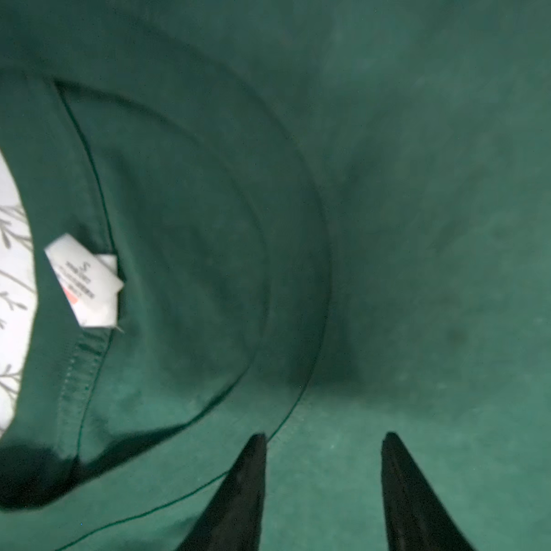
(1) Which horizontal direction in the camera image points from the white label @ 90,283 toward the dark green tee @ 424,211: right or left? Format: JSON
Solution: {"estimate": "right"}
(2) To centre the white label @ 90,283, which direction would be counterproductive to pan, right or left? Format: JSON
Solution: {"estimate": "right"}
